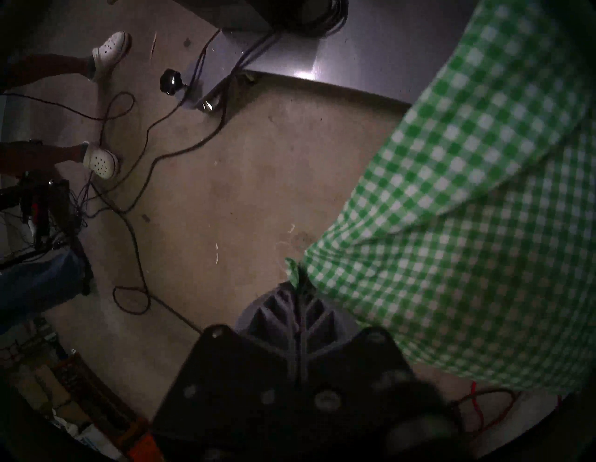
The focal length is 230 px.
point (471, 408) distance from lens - 567 mm
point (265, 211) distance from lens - 639 mm
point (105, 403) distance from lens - 1199 mm
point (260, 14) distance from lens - 351 mm
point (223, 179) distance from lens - 658 mm
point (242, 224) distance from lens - 672 mm
